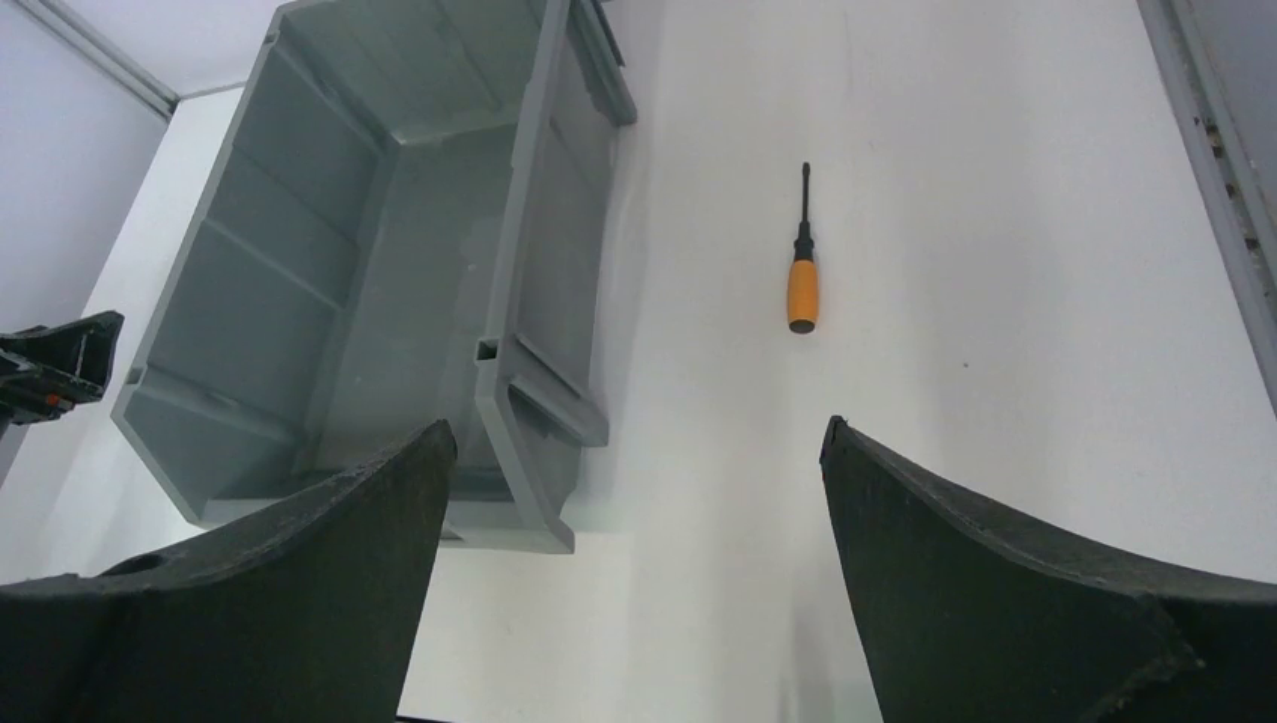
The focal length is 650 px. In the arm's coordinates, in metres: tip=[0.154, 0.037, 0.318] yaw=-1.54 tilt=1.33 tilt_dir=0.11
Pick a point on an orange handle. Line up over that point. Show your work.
Orange handle: pixel (804, 282)
Spot straight below the gripper: (786, 576)
Offset right in the image ≈ 0.034 m
Offset up in the image ≈ 0.205 m
Image right, in the arm's axes = (cos(yaw), sin(yaw)) = (cos(-1.54), sin(-1.54)) = (0.031, -1.000)
Image up, in the arm's axes = (-sin(yaw), cos(yaw)) = (1.000, 0.031)
Move = offset right × image right + offset up × image up = 0.034 × (0.031, -1.000) + 0.205 × (1.000, 0.031) = (0.206, -0.028) m
Target = tip + move = (0.154, 0.037) + (0.206, -0.028) = (0.360, 0.009) m
Distance to move = √(0.206² + (-0.028)²) = 0.208 m
Already lined up (within 0.02 m)? 0.208 ≥ 0.02, so no
